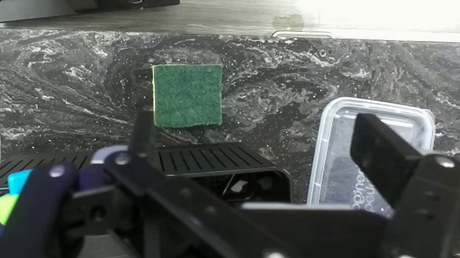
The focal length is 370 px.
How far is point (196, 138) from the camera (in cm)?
44.7
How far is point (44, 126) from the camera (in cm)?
42.2
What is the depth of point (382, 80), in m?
0.487
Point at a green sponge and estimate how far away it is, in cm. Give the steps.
Pixel: (187, 95)
Opposite edges: (152, 96), (221, 96)
Apparent size = 221 - 152 = 69 px
Actual size ≈ 8.2 cm
Depth = focal length × actual size / apparent size = 370 × 8.2 / 69 = 44.0 cm
